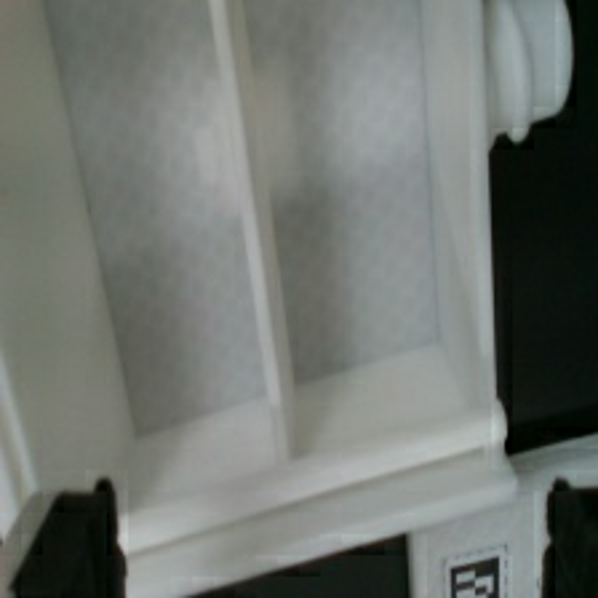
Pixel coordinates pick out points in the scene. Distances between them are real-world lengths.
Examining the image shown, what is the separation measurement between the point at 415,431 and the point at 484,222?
38 millimetres

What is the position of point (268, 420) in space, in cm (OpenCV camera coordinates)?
(-1.3, 2.7, 16.0)

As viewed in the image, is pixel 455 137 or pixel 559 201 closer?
pixel 455 137

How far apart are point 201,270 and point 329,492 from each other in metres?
0.07

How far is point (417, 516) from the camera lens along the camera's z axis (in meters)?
0.11

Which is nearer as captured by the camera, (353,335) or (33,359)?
(33,359)

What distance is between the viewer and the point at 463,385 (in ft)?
0.46

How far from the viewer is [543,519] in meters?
0.17

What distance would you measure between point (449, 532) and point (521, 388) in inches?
1.74

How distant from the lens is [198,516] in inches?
4.70

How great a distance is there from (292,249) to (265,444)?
42 millimetres

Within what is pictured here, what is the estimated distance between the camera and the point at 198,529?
12.0 cm

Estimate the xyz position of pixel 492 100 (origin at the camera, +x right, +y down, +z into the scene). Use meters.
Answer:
(0.052, -0.030, 0.116)

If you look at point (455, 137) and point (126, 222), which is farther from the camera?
point (126, 222)

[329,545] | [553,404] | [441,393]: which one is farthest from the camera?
[553,404]

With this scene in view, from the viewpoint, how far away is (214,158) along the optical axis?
153mm

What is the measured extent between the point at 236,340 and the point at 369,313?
0.05 m

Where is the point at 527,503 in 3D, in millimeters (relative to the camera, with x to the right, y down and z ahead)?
(89, 46, 167)

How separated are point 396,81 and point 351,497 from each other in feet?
0.27

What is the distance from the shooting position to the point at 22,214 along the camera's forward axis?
119mm

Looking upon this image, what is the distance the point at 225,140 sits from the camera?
0.15 meters

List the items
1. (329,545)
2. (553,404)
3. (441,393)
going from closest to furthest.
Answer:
(329,545) → (441,393) → (553,404)

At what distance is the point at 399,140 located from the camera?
152mm
